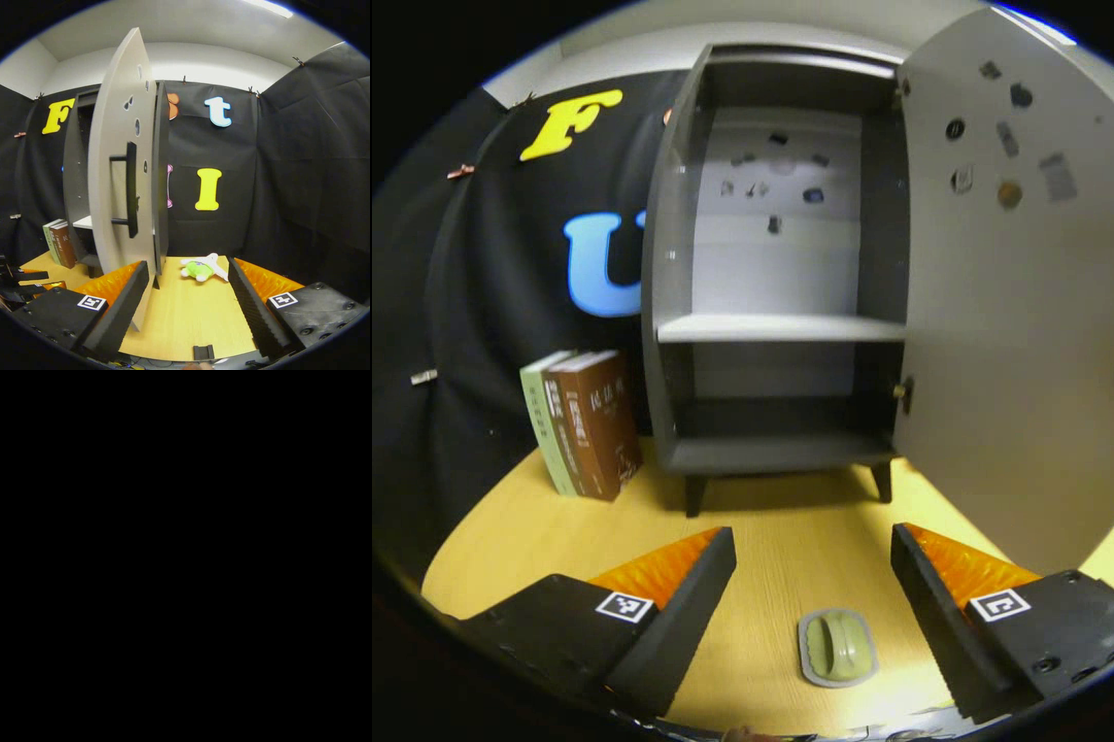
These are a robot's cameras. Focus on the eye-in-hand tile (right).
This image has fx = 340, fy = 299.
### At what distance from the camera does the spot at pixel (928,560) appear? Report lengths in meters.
~0.091 meters

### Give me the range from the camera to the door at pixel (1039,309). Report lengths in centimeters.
~18.3 centimeters

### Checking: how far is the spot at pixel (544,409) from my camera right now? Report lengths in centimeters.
~48.4 centimeters

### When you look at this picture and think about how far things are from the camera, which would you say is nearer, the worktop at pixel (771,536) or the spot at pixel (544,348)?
The worktop at pixel (771,536)

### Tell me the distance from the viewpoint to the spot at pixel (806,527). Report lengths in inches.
~18.0 inches

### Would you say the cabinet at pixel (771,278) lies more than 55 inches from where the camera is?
Nope

